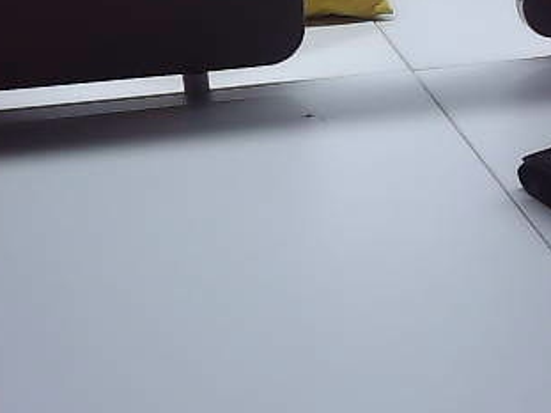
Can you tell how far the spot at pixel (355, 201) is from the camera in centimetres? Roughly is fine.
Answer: ~54 centimeters.
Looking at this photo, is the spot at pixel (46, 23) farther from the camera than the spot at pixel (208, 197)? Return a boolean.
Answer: True
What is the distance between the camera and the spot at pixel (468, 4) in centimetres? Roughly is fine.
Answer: ~99 centimeters.
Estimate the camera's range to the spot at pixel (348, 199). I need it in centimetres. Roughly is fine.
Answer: ~54 centimeters.
